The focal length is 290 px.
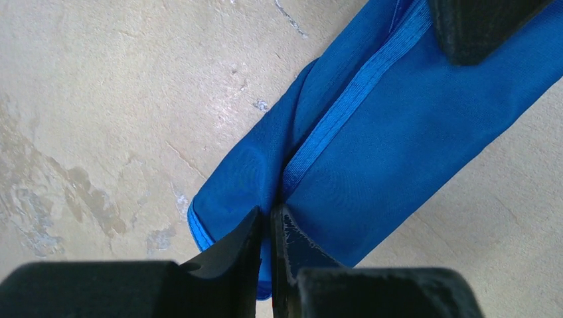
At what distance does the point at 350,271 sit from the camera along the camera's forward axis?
0.111ft

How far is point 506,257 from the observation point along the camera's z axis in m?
0.142

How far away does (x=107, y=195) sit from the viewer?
0.198 metres

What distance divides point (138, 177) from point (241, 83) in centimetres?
9.7

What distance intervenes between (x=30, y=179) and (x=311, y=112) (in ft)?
0.732

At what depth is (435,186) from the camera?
12.9 cm

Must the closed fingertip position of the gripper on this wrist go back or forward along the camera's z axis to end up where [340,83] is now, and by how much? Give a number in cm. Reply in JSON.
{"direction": "back", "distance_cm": 2.5}

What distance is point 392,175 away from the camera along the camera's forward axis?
0.129 meters

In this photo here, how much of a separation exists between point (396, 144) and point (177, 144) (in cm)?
12.0

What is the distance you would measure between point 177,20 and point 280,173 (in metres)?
0.093

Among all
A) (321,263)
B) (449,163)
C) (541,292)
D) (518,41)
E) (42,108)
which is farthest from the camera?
(42,108)

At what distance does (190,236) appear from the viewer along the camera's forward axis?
0.191 m

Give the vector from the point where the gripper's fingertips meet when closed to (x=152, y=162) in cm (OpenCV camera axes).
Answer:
(-7.6, -2.4, 2.9)

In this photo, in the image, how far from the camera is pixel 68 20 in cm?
15.7

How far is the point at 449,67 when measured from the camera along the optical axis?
11.1 cm

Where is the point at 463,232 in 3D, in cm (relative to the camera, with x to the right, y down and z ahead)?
(9.0, 3.6, 14.3)

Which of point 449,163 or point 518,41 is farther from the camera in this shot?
point 449,163

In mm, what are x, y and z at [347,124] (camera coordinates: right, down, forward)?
(28, -16, 127)

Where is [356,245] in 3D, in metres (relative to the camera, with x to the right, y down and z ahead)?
(0.036, 0.042, 0.144)

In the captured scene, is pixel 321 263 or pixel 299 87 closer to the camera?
pixel 321 263

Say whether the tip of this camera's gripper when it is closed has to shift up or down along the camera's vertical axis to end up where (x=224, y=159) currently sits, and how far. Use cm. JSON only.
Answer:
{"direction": "up", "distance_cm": 2.6}

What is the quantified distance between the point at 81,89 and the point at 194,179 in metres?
0.088

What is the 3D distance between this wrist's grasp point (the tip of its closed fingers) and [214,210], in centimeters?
3.2

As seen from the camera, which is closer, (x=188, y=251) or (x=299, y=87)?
(x=299, y=87)

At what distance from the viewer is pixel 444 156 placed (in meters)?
0.122

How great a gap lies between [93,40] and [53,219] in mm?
151

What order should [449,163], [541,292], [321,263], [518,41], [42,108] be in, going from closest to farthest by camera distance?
[321,263] < [518,41] < [449,163] < [541,292] < [42,108]
